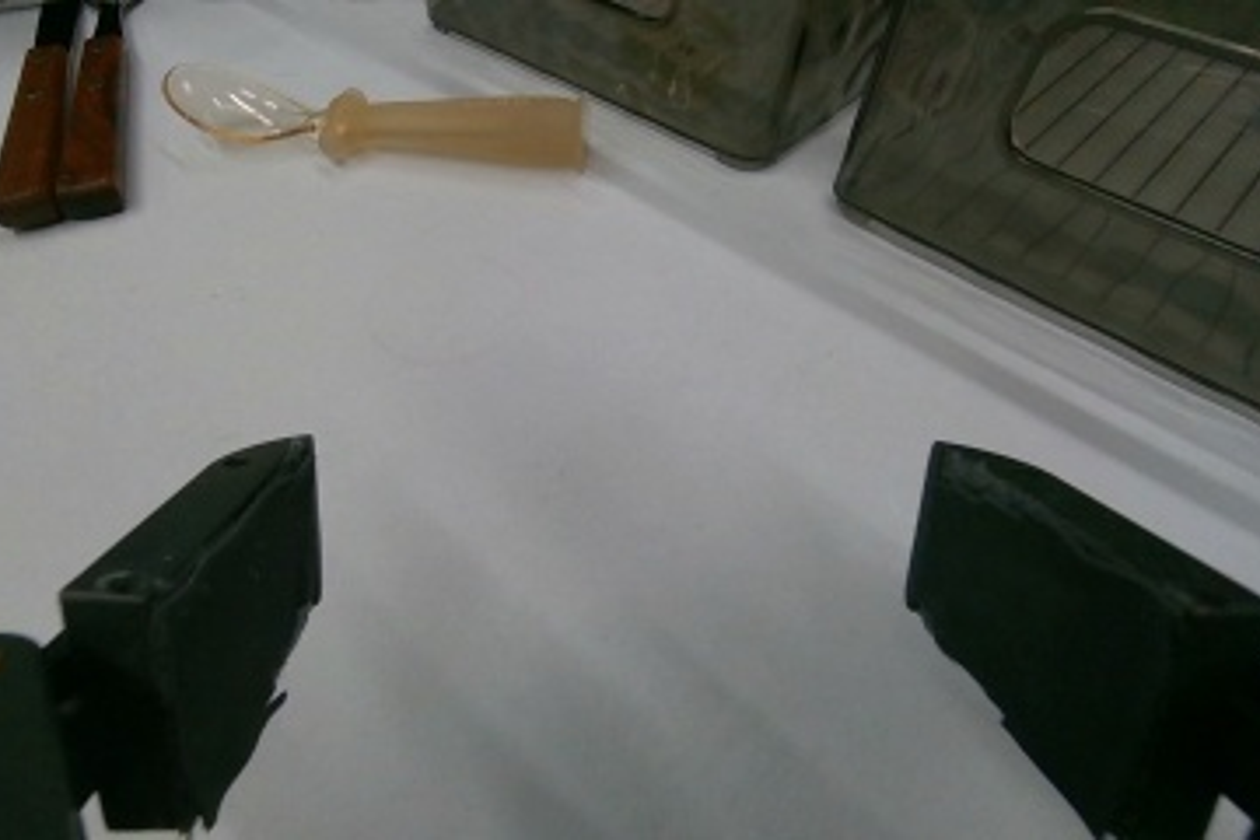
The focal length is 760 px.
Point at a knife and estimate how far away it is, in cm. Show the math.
Pixel: (22, 194)
Endpoints: (10, 111), (66, 117)
Size in pixels = √((66 - 10)² + (117 - 111)²) = 56 px
Physical size ≈ 1.6 cm
Distance from the camera = focal length × physical size / size in pixels = 760 × 1.6 / 56 = 21.7 cm
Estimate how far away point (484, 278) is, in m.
0.19
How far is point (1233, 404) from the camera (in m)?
0.16
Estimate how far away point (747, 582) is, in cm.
13.7
